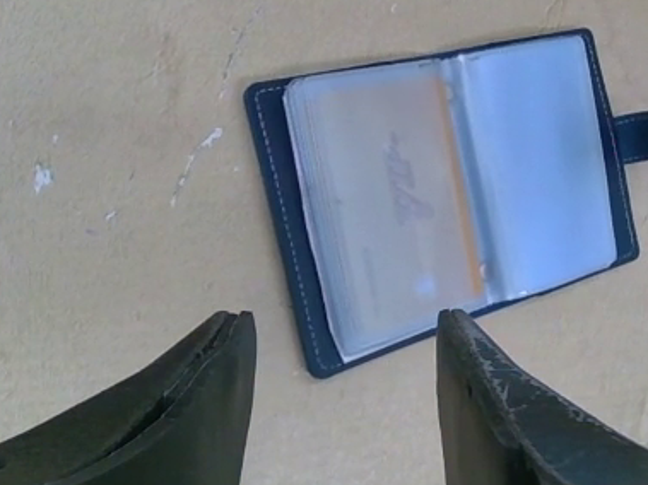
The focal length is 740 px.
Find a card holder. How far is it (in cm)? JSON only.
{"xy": [443, 157], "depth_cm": 27.4}
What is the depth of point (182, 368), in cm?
10.6
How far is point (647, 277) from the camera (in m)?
0.335
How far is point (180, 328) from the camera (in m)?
0.237
